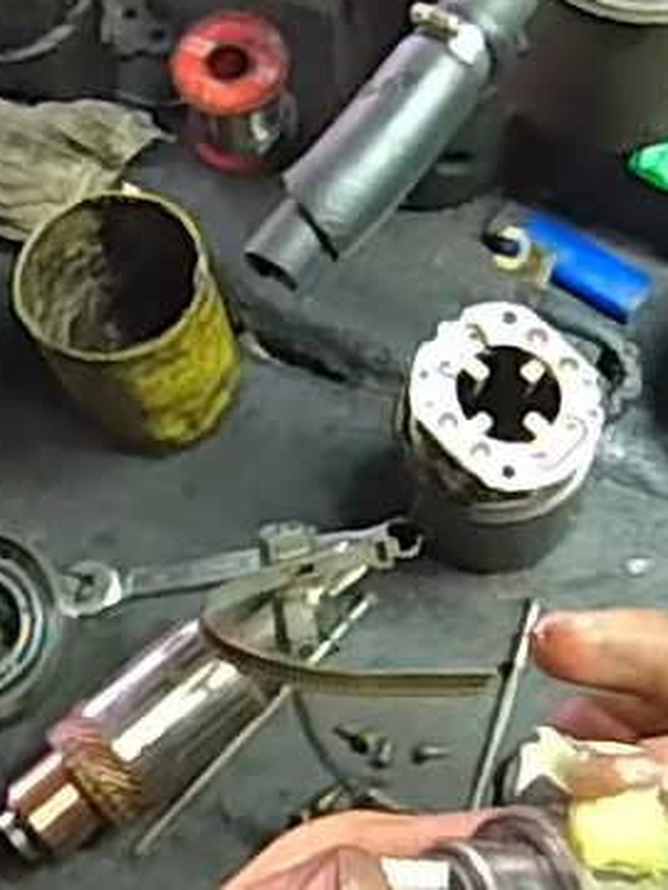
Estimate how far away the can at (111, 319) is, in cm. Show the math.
Edges: (133, 189), (133, 446)
Real span ≈ 10.9 cm
Apparent span = 446 - 189 = 257 px
Focal length ≈ 1450 px
Distance from the camera = focal length × real span / apparent span = 1450 × 10.9 / 257 = 61.5 cm
